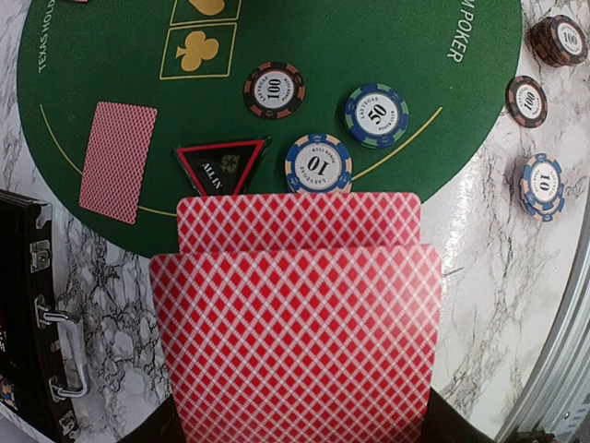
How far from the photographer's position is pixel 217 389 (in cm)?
6.4

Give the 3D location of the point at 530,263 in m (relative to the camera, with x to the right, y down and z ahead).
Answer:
(0.176, 0.027, 0.192)

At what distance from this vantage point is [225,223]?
0.248 ft

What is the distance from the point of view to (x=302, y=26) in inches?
7.16

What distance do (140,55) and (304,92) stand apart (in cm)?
13.5

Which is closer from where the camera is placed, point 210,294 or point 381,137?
point 210,294

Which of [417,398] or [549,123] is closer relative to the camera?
[417,398]

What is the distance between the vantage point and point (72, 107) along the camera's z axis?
20.5 centimetres

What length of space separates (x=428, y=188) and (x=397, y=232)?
0.132 m

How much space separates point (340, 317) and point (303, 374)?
0.016 metres

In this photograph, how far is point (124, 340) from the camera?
0.764 ft

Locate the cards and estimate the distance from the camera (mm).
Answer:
(295, 322), 61 mm

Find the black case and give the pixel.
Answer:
[20,278]

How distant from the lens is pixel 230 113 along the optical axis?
195 mm

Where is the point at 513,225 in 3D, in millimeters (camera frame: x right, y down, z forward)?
(154, -2, 190)

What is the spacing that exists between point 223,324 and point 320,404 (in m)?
0.030

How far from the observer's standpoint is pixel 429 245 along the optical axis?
0.200 ft

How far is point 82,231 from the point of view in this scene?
8.74 inches
